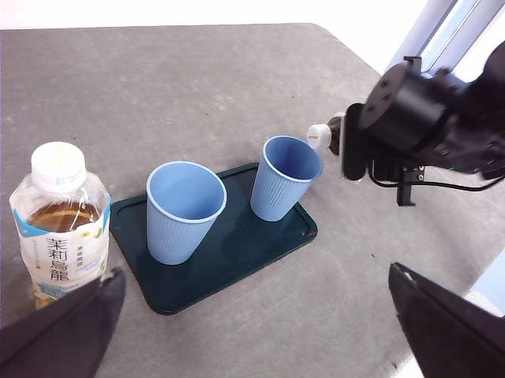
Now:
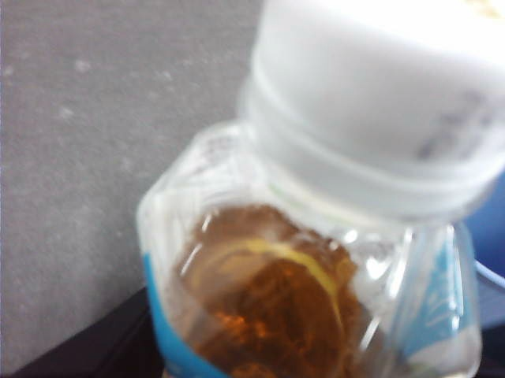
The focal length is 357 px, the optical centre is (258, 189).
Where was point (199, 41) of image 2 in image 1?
[33, 88]
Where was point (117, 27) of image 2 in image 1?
out of view
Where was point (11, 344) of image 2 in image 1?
out of view
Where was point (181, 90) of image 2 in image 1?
[23, 130]
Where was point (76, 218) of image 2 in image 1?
out of view
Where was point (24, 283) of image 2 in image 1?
out of view
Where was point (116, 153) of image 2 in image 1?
out of view
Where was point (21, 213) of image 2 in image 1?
out of view
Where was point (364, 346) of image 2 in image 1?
moved
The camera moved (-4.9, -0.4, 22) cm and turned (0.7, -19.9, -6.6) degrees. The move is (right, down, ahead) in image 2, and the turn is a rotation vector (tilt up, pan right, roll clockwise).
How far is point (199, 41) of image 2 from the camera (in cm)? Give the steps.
Match in image 1: (33, 88)
Lens distortion: small
With the camera's turn undone = (33, 88) rotated by (-0.7, 19.9, 6.6) degrees = (191, 90)
Parallax in y = 90 − 41 = 49 px
Pixels from centre = 90 − 189 = -99 px
Depth = (focal length × move down − pixels from centre × move ahead) ÷ parallax = (357 × (-0.4) − (-99) × 22) ÷ 49 = (-142.8 − (-2178)) ÷ 49 = 2035.2 ÷ 49 = 41.5 cm
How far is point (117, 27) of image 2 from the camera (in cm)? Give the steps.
Match in image 1: out of view, so can't triangulate
Estimated depth ≈ 40.9 cm
